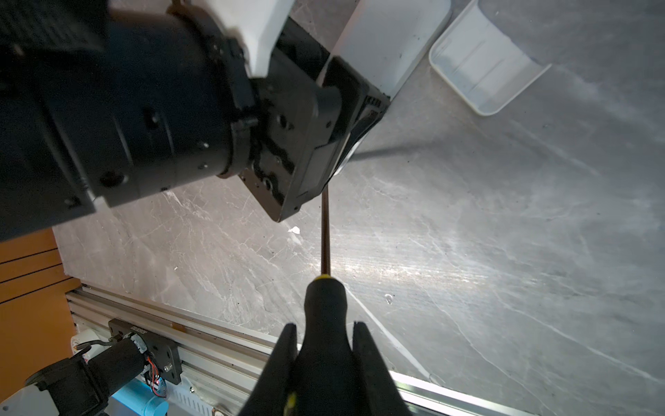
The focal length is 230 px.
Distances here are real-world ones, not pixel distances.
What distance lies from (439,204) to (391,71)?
0.092 m

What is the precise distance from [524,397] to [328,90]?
0.239m

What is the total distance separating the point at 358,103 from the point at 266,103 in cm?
3.6

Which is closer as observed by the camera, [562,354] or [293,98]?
[293,98]

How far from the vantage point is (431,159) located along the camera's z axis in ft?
0.546

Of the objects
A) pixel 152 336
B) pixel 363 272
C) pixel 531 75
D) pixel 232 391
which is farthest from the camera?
pixel 152 336

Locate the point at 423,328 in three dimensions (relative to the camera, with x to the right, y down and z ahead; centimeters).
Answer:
(8.1, 9.8, 19.2)

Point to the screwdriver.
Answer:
(324, 299)

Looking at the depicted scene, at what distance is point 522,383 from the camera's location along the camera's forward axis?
6.60 inches

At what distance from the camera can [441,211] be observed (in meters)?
0.170

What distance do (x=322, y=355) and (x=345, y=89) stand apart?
0.090 meters

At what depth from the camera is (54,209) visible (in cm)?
6.4

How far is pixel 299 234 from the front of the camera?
22.8 cm

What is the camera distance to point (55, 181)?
60 mm

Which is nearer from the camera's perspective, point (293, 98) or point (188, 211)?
point (293, 98)

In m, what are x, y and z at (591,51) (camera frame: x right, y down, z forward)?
(0.142, -0.075, 0.124)

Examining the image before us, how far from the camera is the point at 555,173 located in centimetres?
13.9

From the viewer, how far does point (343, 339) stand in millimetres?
78
